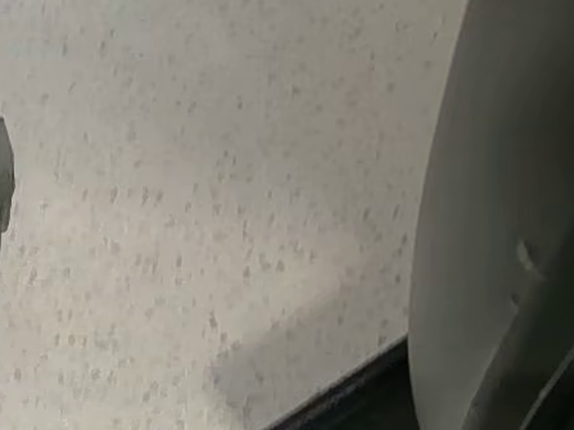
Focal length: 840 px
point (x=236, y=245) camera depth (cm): 29.2
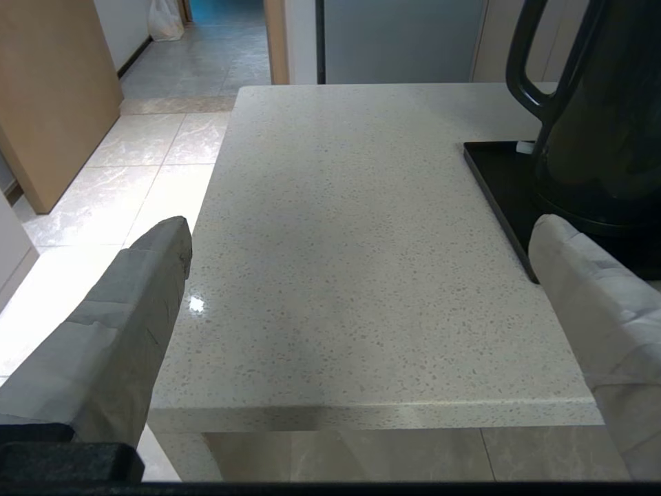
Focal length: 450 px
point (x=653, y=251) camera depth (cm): 46.0
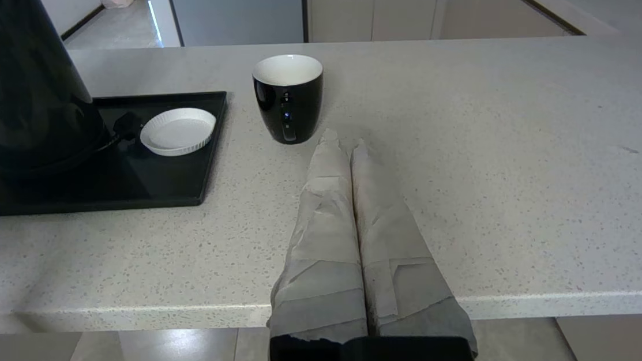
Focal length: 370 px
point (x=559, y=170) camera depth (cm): 45.6
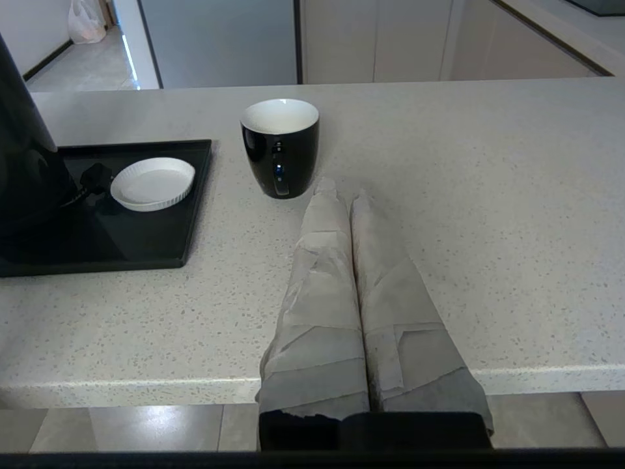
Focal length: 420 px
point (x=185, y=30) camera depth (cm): 172.8
